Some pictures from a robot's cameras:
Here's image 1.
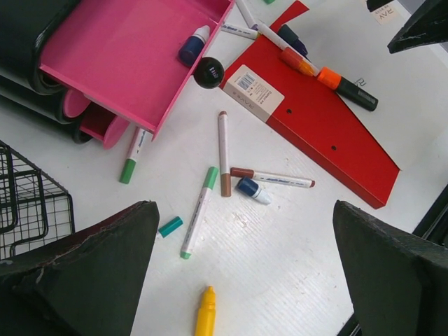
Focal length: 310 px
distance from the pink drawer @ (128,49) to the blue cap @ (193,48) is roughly 6.2 centimeters
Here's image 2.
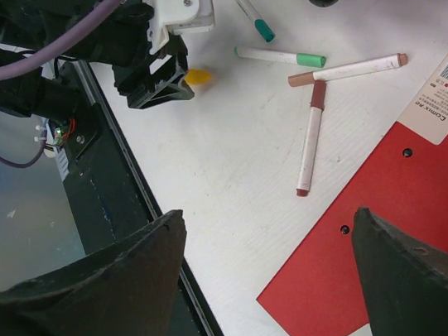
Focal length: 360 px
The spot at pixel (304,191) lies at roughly 35.0 centimeters from the camera.
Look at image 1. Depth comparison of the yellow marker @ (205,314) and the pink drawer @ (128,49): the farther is the yellow marker.
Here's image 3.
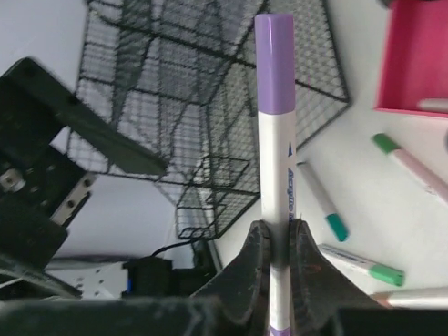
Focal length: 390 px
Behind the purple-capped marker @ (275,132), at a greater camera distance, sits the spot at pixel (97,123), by 16.5 centimeters.
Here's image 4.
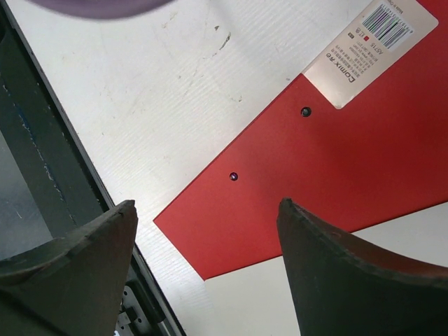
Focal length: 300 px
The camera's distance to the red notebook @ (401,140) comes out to 22.3 centimeters.
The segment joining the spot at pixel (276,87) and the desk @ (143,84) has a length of 15.2 centimeters.
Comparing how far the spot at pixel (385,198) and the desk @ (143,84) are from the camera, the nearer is the spot at pixel (385,198).
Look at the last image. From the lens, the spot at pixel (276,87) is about 27.1 centimeters away.
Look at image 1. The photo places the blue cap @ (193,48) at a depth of 30.2 centimeters.
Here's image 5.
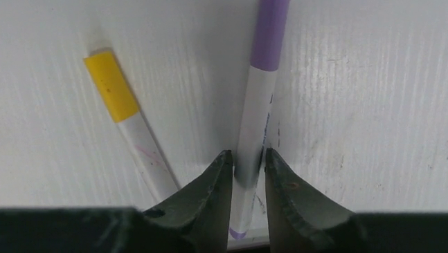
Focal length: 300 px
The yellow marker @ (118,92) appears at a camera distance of 13.8 centimeters.
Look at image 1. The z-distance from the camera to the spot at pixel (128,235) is 11.7 centimeters.
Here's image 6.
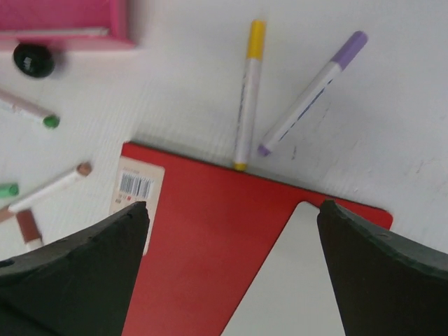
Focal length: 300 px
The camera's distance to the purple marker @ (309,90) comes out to 24.4 centimeters.
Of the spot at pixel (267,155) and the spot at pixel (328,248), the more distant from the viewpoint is the spot at pixel (267,155).
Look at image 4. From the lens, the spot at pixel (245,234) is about 29.1 centimeters away.
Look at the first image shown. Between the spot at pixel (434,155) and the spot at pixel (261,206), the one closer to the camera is the spot at pixel (261,206).
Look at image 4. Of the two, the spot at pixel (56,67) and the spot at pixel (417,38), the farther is the spot at pixel (56,67).
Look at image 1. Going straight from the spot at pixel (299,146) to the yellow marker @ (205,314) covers 25.9 centimeters.
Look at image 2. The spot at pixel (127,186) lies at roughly 52.8 centimeters from the camera.
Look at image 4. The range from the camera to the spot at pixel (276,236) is 27.9 centimeters.
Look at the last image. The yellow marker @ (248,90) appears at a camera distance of 25.0 centimeters.
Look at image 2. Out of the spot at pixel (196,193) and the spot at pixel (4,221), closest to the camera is the spot at pixel (196,193).
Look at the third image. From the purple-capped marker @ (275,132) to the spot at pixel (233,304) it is 6.4 centimeters.
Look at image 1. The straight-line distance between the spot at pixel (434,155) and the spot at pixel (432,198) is 7.9 centimeters.
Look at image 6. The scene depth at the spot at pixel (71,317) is 7.9 centimeters.
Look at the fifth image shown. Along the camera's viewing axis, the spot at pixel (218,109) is 14.4 centimeters out.
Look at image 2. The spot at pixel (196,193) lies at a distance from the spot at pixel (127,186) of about 13.1 centimeters.
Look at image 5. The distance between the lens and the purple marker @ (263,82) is 13.4 centimeters.
